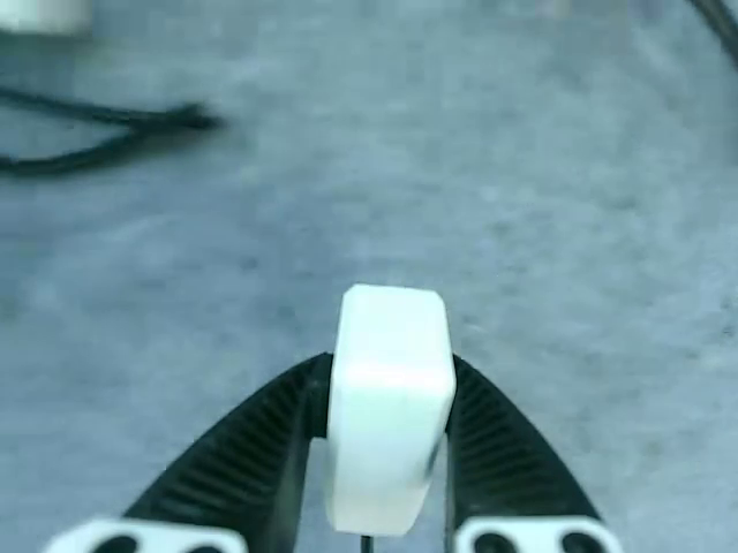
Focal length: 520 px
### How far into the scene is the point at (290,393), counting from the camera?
4.4 inches.

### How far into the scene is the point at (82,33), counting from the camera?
4.6 inches.

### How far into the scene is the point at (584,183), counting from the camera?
5.3 inches.

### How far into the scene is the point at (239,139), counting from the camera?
5.0 inches.

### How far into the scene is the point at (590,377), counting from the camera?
6.5 inches.

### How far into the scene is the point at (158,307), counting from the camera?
5.9 inches.

